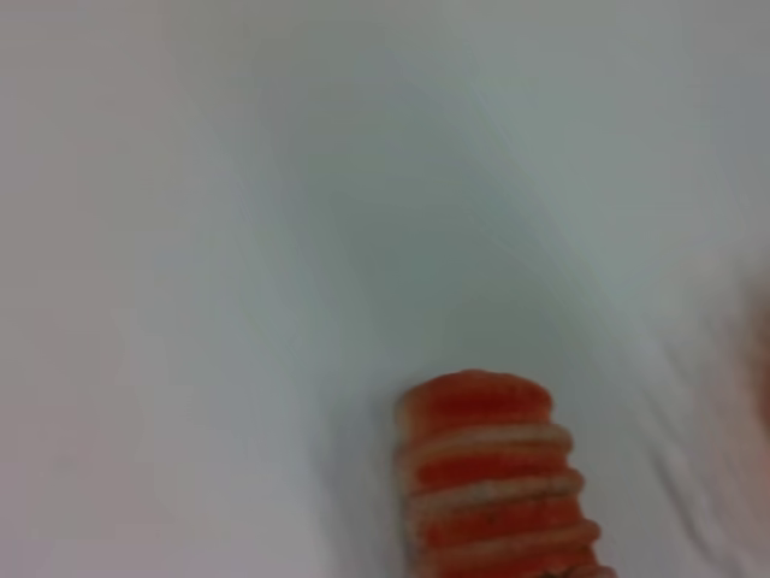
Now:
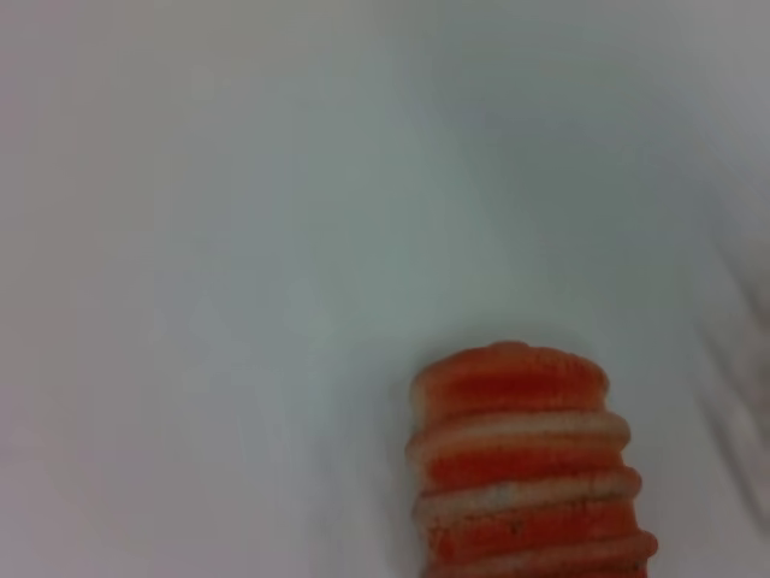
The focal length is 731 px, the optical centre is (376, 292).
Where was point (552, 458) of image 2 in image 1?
[518, 461]
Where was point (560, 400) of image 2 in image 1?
[519, 417]
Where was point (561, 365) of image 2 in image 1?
[518, 390]
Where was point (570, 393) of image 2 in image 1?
[527, 412]
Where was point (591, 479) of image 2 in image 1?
[548, 479]
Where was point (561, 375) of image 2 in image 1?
[519, 397]
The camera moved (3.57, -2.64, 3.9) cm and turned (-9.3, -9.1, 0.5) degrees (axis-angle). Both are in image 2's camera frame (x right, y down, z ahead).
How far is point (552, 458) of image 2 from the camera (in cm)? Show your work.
Match in image 1: (518, 461)
Lens distortion: small
Corrected for the turn = (518, 461) rotated by (9.3, 9.1, -0.5) degrees = (640, 342)
Parallax in y = 342 - 458 = -116 px
Pixels from centre = 342 - 292 = 50 px
Depth = (focal length · move down - pixels from centre · move ahead) / parallax = (731 · (-2.64) - 50 · 3.9) / (-116) = (-1929.84 - 195) / (-116) = -2124.84 / (-116) = 18.3 cm
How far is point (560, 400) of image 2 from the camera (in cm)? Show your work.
Match in image 1: (519, 417)
Lens distortion: small
Corrected for the turn = (519, 417) rotated by (9.3, 9.1, -0.5) degrees = (642, 298)
Parallax in y = 298 - 400 = -102 px
Pixels from centre = 298 - 292 = 6 px
Depth = (focal length · move down - pixels from centre · move ahead) / parallax = (731 · (-2.64) - 6 · 3.9) / (-102) = (-1929.84 - 23.4) / (-102) = -1953.24 / (-102) = 19.1 cm
